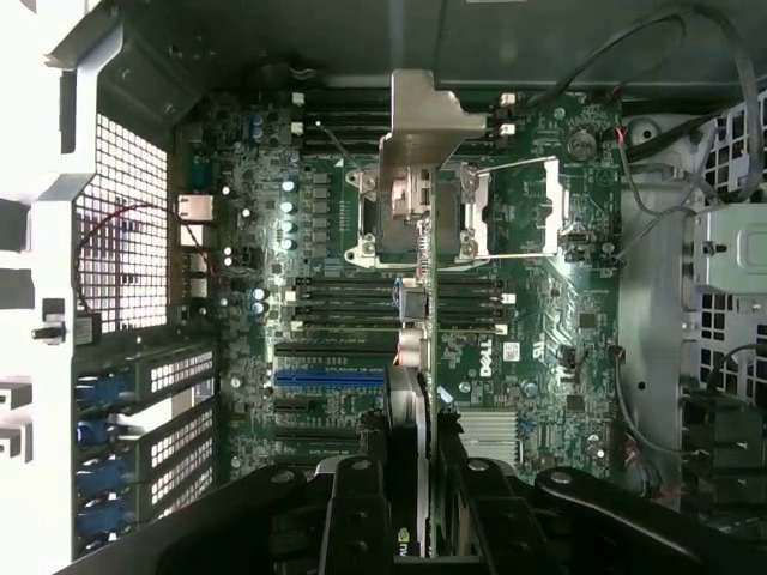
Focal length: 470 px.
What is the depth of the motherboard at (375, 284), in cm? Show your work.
Real span: about 28.4 cm
Endpoints: (215, 286), (616, 283)
Span in the image = sqrt((616 - 215)^2 + (286 - 283)^2) = 401 px
Depth = focal length * real span / span in the image = 470 * 28.4 / 401 = 33.3 cm
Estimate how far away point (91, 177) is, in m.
0.205
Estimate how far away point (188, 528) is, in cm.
8.1
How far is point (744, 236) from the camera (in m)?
0.267
